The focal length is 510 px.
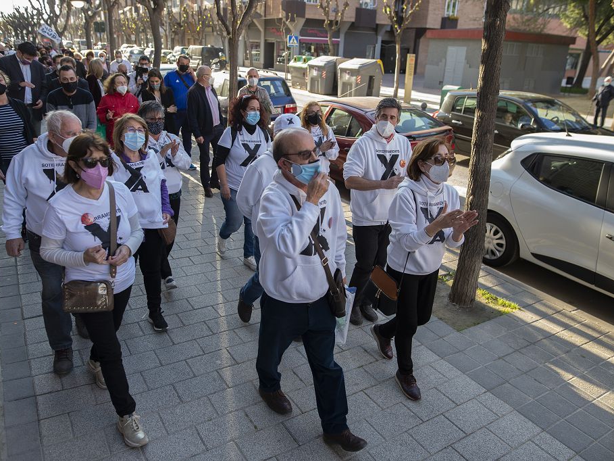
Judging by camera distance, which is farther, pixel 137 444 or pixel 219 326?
pixel 219 326

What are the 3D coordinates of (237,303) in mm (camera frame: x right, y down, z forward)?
(-693, 729, 5074)

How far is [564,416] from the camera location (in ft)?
12.3

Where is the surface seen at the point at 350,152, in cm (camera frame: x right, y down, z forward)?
(39, -71, 467)

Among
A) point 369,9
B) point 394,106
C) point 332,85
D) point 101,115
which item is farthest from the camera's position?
point 369,9

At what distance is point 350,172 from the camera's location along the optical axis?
4.54 meters

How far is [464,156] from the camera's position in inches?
490

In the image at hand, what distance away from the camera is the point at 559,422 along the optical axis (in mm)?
3672

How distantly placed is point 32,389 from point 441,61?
99.8 feet

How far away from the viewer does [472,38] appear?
27790 millimetres

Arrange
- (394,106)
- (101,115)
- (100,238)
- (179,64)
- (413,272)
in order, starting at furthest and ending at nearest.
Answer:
(179,64) → (101,115) → (394,106) → (413,272) → (100,238)

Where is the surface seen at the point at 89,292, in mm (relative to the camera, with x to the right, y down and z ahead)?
(-1256, 357, 2931)

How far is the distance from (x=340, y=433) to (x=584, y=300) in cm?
389

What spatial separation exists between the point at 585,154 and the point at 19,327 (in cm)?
578

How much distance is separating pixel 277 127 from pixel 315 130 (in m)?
0.76

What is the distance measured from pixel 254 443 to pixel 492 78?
3738 millimetres

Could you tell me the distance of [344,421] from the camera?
3175 mm

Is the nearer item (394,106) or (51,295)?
(51,295)

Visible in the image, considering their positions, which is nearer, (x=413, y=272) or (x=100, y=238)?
(x=100, y=238)

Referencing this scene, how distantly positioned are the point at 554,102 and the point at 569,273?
7.43 meters

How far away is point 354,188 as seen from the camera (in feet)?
15.0

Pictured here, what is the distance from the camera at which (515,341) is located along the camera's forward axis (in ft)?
15.4

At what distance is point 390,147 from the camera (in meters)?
4.65
